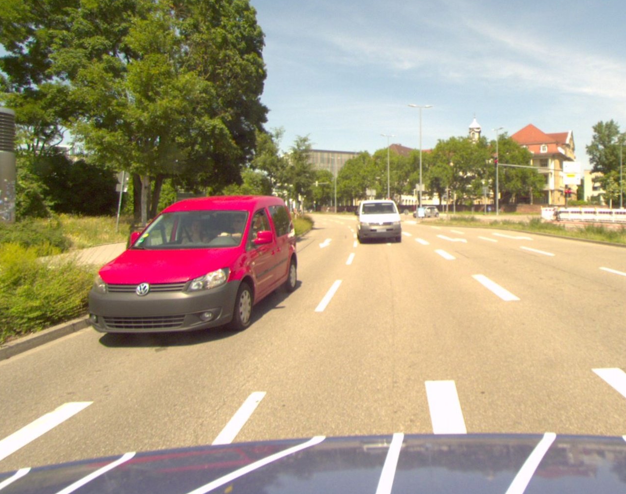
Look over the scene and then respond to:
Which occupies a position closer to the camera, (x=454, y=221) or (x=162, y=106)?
(x=162, y=106)

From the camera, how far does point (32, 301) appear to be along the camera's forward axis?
6.51 m

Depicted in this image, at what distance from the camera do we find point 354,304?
8014mm

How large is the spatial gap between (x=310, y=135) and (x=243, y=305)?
27577 mm

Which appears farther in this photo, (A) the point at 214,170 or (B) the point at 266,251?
(A) the point at 214,170

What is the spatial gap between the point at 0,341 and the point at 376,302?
16.7 ft

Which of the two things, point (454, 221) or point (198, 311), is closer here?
point (198, 311)

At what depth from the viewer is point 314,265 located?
1387cm

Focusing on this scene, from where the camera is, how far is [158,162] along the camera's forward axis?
10099 mm

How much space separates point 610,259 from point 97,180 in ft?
121

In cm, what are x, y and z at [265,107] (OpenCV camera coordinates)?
(-299, -955, 3119)

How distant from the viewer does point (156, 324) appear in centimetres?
540

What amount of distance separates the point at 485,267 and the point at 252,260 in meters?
7.35

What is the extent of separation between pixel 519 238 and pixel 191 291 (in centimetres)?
1809

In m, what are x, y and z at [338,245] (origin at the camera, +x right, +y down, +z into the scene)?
(1.31, -0.09, 20.40)

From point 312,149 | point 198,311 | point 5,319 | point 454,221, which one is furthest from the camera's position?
point 454,221

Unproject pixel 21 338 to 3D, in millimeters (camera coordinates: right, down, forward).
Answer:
(-3376, 1062, 6281)

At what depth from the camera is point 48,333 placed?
6.63 metres

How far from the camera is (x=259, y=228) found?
8272mm

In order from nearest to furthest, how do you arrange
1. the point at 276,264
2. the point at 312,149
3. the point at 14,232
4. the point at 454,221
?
1. the point at 276,264
2. the point at 14,232
3. the point at 312,149
4. the point at 454,221

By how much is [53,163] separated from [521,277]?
3582 centimetres

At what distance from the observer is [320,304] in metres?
8.19

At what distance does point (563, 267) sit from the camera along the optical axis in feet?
34.6
